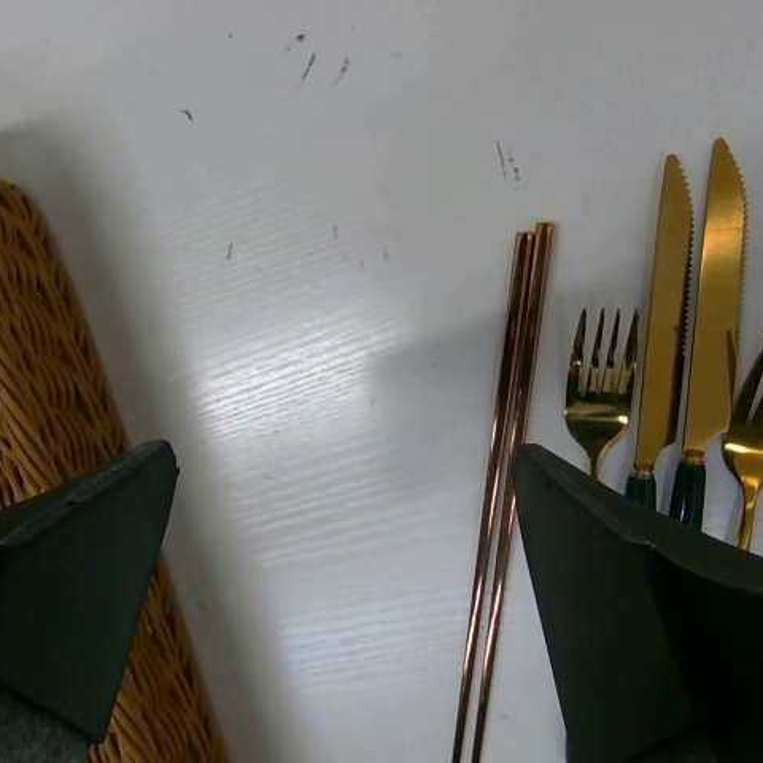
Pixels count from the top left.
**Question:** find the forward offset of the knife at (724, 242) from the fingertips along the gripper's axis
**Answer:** 99 mm

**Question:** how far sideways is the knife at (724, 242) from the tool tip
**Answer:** right by 133 mm

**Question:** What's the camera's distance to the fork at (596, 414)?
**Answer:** 236 mm

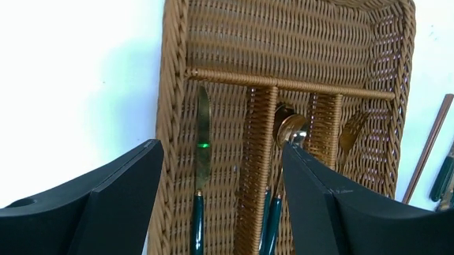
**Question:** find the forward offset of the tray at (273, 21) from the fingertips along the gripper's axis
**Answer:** 217 mm

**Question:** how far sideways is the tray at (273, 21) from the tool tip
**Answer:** right by 50 mm

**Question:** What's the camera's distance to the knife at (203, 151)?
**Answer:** 324 mm

